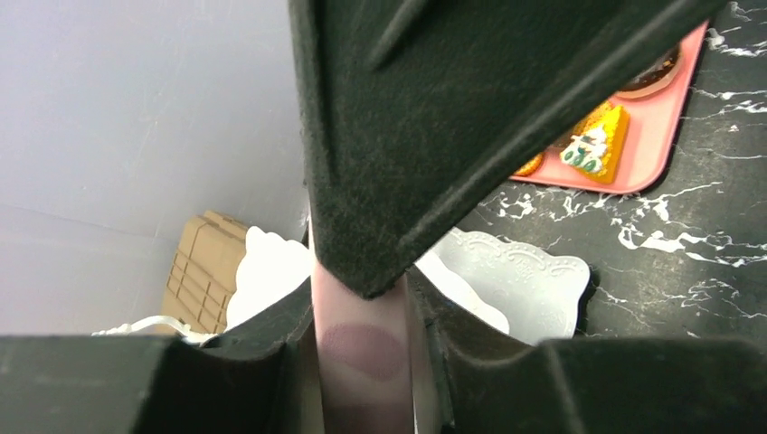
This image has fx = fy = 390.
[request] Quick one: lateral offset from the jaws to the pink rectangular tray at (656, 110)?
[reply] right 27.4 cm
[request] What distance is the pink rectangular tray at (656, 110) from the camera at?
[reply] roughly 37.5 cm
